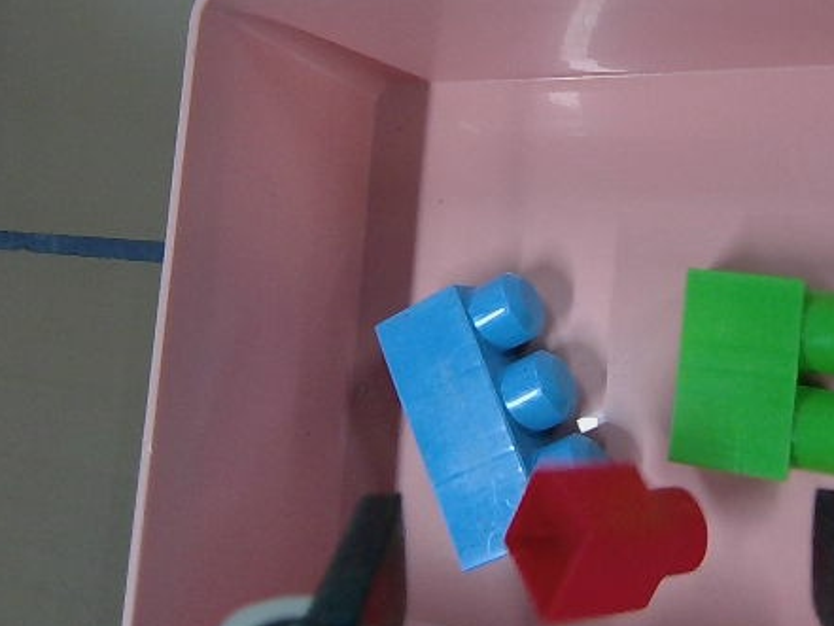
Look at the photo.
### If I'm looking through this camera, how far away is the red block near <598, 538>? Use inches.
9.6 in

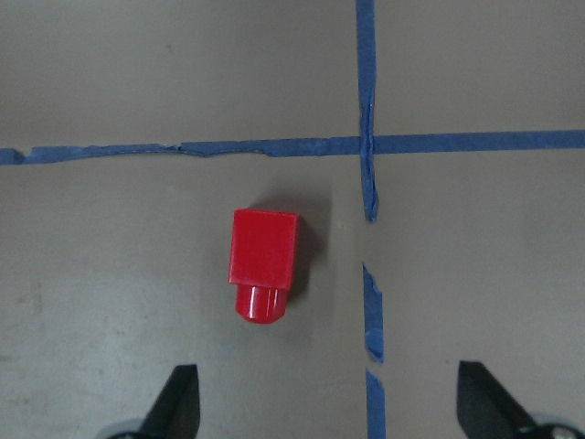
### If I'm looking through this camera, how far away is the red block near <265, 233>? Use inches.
8.2 in

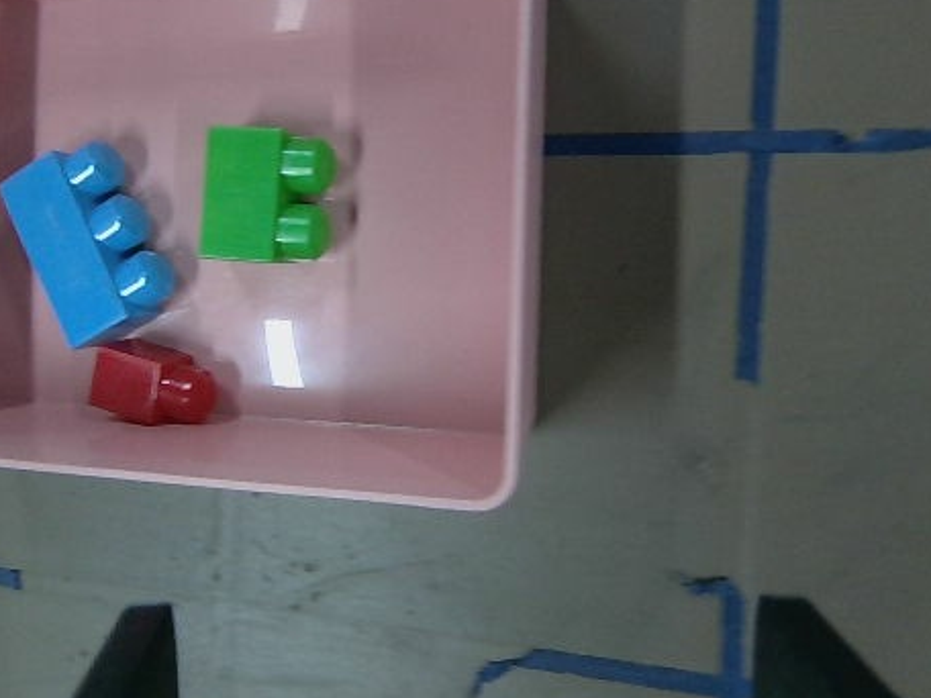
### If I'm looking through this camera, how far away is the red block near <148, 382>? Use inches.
18.3 in

